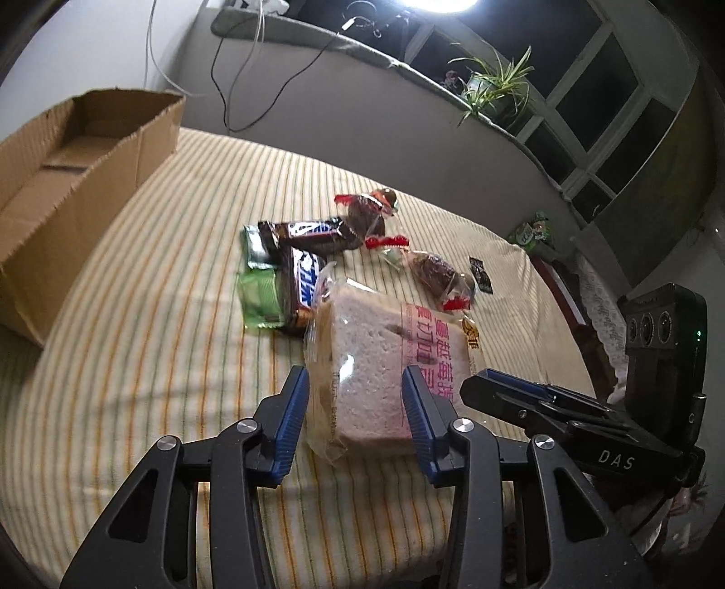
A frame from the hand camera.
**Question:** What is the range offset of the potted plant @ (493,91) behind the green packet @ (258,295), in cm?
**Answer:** approx. 31.9 cm

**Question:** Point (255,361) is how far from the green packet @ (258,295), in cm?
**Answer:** approx. 4.4 cm

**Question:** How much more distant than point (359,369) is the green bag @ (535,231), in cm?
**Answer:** approx. 71.9 cm

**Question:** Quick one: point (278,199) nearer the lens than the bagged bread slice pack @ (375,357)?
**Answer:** no

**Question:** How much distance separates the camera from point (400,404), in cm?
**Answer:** approx. 13.0 cm

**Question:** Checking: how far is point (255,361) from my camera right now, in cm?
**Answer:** approx. 14.6 cm

